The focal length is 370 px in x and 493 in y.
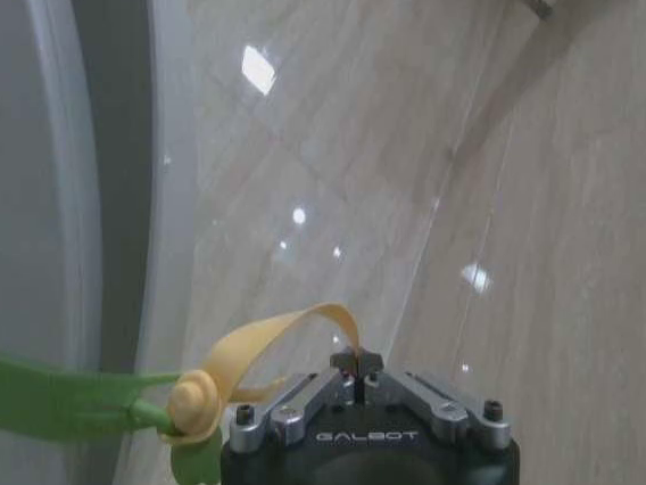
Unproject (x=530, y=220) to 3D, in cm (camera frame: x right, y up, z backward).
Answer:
(33.0, 2.6, -57.1)

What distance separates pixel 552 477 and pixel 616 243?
208mm

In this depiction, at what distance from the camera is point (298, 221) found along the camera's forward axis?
0.859 meters

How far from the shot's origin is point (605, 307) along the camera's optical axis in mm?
369

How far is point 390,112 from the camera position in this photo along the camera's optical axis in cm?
104.8

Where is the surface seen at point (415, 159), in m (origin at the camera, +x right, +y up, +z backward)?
(0.260, 0.172, -1.028)

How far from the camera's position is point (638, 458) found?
277mm

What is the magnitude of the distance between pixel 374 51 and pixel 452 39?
1.156ft

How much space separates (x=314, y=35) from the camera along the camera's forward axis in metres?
1.026

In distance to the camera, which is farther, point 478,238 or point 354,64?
point 354,64

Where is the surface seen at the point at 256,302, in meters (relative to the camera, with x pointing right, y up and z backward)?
(-0.134, -0.091, -0.755)

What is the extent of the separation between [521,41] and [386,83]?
38.3 cm

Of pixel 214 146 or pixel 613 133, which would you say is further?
pixel 214 146

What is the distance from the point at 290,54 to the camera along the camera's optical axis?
979 millimetres

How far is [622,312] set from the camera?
1.139ft

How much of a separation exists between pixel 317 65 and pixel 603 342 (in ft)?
2.727

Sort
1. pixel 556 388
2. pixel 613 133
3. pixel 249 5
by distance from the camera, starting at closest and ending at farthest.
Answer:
1. pixel 556 388
2. pixel 613 133
3. pixel 249 5

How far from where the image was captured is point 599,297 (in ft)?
1.248

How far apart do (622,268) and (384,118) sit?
731 mm

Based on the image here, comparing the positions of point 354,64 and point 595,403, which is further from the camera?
point 354,64

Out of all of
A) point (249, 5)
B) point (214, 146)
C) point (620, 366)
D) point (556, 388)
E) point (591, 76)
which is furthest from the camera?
point (249, 5)

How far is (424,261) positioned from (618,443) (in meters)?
0.618

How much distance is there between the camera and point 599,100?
0.544 meters
